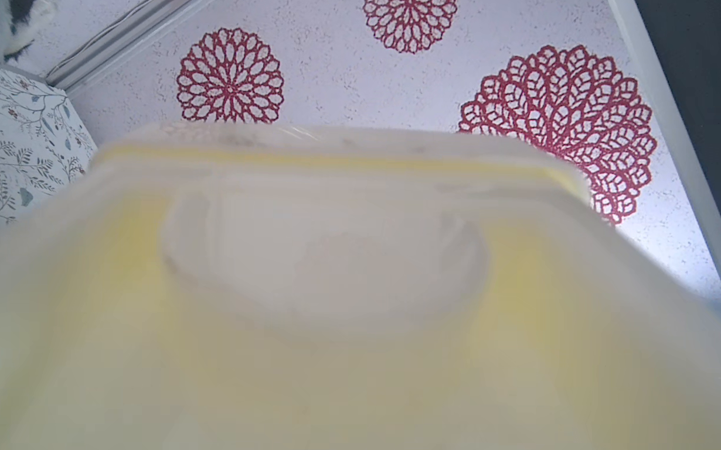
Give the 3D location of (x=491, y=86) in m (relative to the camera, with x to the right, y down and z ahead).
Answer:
(0.235, -0.242, 0.822)

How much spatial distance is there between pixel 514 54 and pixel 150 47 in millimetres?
687

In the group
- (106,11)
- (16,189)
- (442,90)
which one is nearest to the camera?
(16,189)

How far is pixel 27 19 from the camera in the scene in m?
0.209

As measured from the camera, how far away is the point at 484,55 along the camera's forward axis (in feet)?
2.665

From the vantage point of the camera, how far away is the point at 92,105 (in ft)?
2.296

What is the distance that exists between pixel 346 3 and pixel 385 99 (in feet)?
0.585

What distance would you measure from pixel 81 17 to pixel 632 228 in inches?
42.96

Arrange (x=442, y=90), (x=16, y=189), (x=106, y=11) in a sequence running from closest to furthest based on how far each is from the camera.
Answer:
(x=16, y=189) → (x=106, y=11) → (x=442, y=90)

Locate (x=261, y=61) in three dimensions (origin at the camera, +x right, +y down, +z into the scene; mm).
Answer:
(-196, -292, 747)

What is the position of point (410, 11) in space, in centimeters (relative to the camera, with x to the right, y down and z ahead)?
(8.1, -36.8, 78.2)

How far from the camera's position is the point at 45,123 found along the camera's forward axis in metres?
0.562

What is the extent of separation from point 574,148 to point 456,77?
0.264m

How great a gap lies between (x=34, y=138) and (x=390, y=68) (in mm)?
618

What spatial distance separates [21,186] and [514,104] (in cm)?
83.3

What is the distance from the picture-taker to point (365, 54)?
0.778 metres

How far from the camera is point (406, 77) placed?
795 millimetres

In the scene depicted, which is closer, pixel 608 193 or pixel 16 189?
pixel 16 189

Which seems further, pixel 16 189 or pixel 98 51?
pixel 98 51

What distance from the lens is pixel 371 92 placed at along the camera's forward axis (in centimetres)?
78.7

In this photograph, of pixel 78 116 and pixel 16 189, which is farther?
pixel 78 116

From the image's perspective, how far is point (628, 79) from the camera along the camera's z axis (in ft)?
2.821

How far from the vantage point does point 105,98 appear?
0.703m
